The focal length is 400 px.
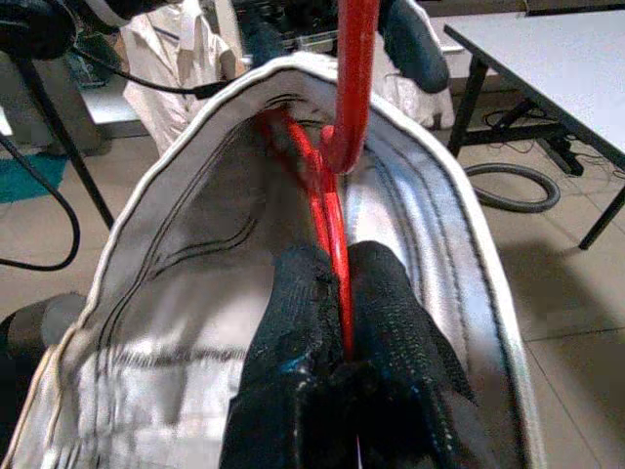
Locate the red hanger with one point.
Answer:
[349, 88]

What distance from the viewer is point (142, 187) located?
121 mm

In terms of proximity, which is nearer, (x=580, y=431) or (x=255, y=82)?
(x=255, y=82)

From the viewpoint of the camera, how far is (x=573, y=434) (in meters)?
0.848

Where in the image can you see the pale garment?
(177,294)

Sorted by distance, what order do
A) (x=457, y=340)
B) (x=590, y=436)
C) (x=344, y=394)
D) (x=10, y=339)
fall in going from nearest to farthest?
(x=344, y=394) < (x=457, y=340) < (x=10, y=339) < (x=590, y=436)

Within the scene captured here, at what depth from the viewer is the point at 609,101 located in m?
0.512

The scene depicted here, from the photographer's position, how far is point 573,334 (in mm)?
918

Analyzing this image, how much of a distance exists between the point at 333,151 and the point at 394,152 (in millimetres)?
26

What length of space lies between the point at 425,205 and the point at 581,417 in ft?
3.383

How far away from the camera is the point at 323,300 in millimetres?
70

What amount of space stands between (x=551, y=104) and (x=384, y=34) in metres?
0.430

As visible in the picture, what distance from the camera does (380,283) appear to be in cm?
7.3

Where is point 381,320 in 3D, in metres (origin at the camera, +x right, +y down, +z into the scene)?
(0.011, 0.015, 0.065)

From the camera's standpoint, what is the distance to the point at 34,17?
0.877ft

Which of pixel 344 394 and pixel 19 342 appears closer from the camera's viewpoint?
pixel 344 394

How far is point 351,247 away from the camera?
8.7 cm

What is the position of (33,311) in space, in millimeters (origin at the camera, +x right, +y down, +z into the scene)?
(-249, 71, 347)
